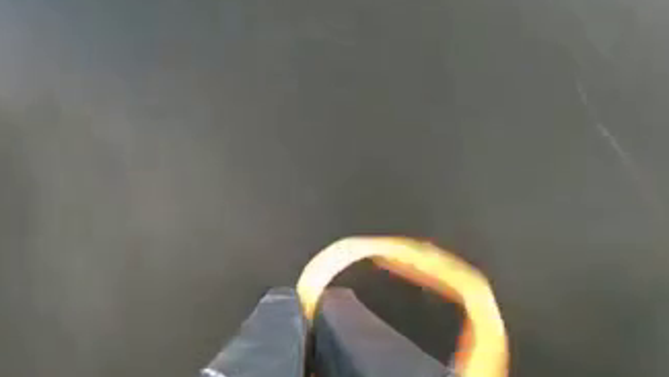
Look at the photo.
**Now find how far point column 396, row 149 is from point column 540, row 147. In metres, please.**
It's about 0.032 m.

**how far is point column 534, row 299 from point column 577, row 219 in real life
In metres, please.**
I get 0.020 m.

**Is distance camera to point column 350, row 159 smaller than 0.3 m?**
yes

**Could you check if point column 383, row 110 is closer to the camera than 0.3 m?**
yes

